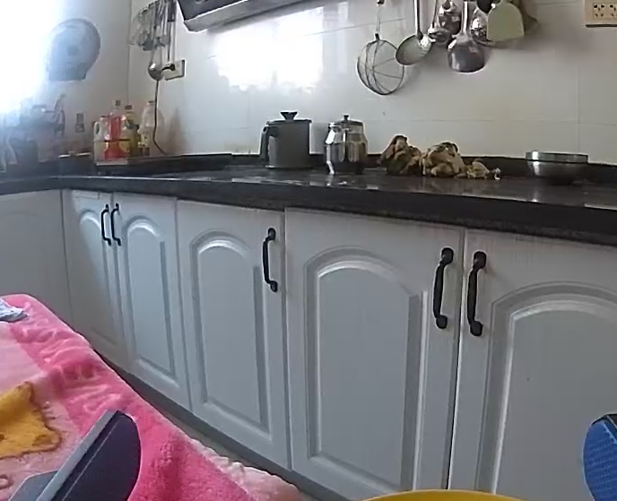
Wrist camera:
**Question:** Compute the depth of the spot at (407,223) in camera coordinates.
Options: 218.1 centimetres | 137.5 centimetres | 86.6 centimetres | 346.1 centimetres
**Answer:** 86.6 centimetres

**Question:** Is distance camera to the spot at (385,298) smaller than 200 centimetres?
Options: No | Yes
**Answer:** Yes

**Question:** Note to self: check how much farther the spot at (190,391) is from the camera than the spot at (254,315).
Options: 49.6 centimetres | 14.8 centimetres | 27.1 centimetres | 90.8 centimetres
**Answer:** 27.1 centimetres

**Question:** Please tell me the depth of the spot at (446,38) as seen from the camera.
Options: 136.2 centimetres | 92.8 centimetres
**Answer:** 136.2 centimetres

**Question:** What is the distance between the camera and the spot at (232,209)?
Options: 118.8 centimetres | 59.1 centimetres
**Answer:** 118.8 centimetres

